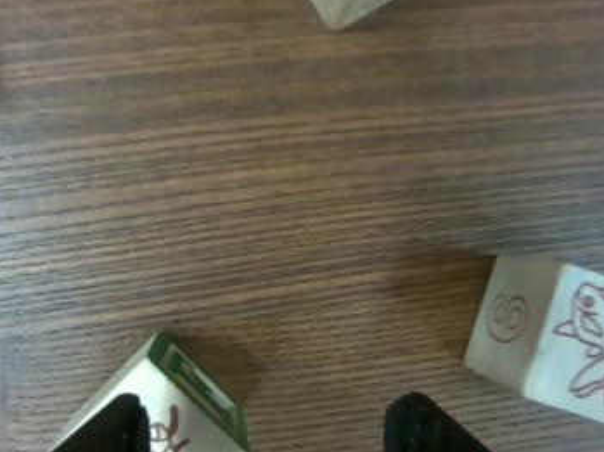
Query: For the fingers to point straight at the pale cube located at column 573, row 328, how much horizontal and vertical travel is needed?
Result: 6.4 cm right / 0.0 cm up
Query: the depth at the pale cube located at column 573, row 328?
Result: 11.9 cm
